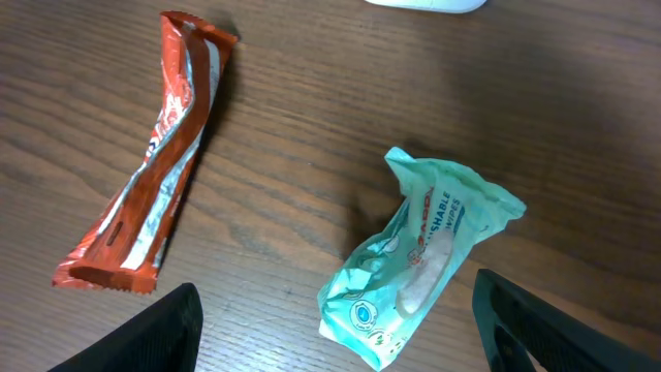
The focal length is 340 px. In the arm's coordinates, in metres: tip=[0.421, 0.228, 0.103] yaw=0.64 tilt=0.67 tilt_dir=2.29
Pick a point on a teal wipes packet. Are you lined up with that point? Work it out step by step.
Teal wipes packet: at (377, 298)
Going straight down, the gripper lands at: (336, 291)
Offset right in the image ≈ 0.020 m
Offset up in the image ≈ -0.004 m
Image right, in the arm's axes = (cos(yaw), sin(yaw)) = (cos(0.64), sin(0.64)) = (0.802, 0.597)
Image up, in the arm's axes = (-sin(yaw), cos(yaw)) = (-0.597, 0.802)
Move = offset right × image right + offset up × image up = 0.020 × (0.802, 0.597) + (-0.004) × (-0.597, 0.802) = (0.018, 0.009) m
Target = tip + move = (0.421, 0.228) + (0.018, 0.009) = (0.439, 0.237) m
Distance to move = √(0.018² + 0.009²) = 0.02012 m
Lined up (within 0.02 m)? 0.02012 ≥ 0.02, so no
